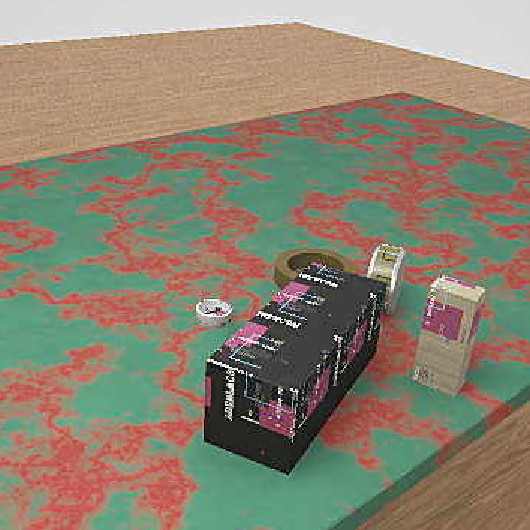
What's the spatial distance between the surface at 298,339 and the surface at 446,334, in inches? 7
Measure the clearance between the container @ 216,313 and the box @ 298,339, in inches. 3
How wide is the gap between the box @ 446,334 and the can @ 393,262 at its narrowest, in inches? 4
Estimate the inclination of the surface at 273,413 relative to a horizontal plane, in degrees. 90
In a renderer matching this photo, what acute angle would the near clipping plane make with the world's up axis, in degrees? 27
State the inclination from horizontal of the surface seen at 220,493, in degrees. 0
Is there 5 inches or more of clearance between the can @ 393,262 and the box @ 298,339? no
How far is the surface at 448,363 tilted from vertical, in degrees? 0
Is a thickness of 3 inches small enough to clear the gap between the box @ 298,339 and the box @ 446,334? no
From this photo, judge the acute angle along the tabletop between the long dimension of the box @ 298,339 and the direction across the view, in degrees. 63
